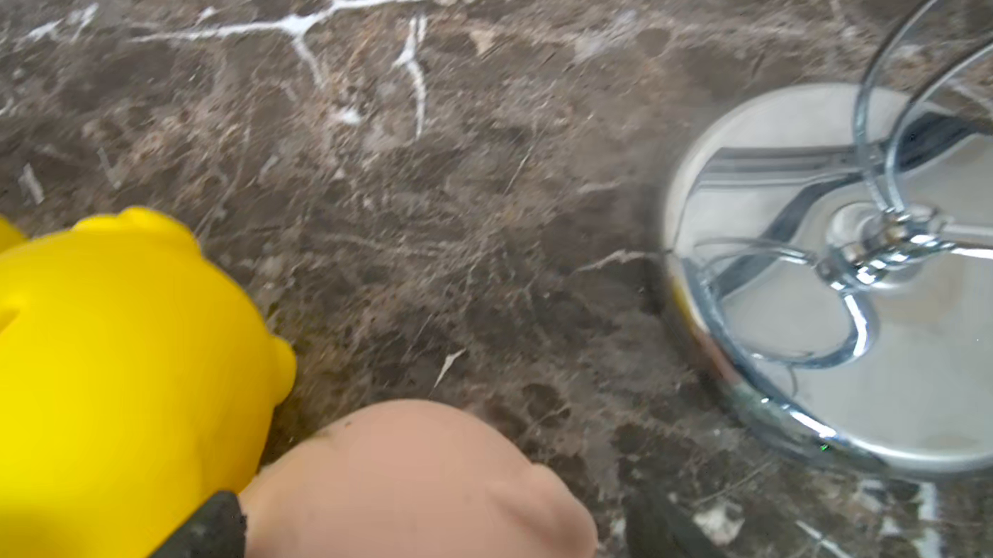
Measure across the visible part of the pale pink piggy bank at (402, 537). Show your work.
Physical size ≈ 7.0 cm
Endpoints: (247, 537), (595, 537)
Size in pixels = 595 - 247 = 348 px
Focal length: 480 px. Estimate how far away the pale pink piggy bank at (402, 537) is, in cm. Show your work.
Distance = focal length × physical size / size in pixels = 480 × 7.0 / 348 = 9.7 cm
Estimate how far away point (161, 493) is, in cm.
12.1
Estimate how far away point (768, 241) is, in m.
0.180
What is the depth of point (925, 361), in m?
0.162
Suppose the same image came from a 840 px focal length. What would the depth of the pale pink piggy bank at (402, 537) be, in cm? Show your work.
Distance = focal length × physical size / size in pixels = 840 × 7.0 / 348 = 16.9 cm
